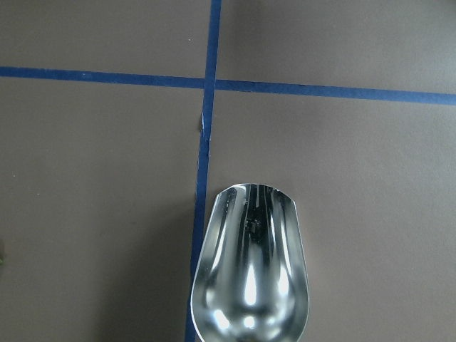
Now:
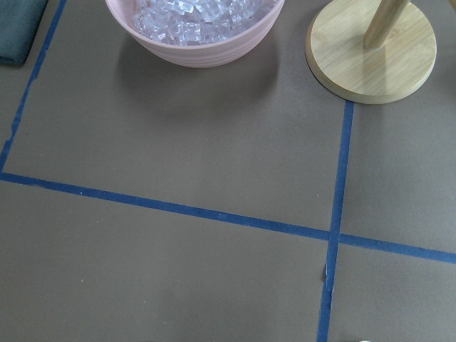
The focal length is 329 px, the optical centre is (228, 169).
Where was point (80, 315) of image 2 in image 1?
out of view
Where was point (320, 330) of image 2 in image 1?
[199, 179]
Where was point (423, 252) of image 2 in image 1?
[303, 89]
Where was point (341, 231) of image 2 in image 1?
[217, 77]
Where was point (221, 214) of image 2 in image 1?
[86, 73]
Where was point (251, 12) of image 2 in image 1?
out of view
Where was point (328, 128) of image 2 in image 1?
out of view
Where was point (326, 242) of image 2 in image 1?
[201, 90]
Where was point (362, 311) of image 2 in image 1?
[240, 155]
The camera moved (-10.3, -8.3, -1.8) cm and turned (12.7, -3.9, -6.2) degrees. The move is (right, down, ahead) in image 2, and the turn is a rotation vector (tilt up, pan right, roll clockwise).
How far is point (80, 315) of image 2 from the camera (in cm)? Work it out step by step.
Same point in image 1: out of view, so can't triangulate
Estimated depth ~ 34.8 cm
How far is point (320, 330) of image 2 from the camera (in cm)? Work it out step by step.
Same point in image 1: (199, 179)
Lens distortion: small
With the camera's turn undone = (199, 179) rotated by (-12.7, 3.9, 6.2) degrees = (216, 251)
Parallax in x = 216 - 320 = -104 px
Pixels from centre = 216 - 228 = -12 px
Depth = (focal length * move right - pixels from centre * move ahead) / parallax = (329 * (-10.3) - (-12) * (-1.8)) / (-104) = (-3388.7 - 21.6) / (-104) = -3410.3 / (-104) = 32.8 cm
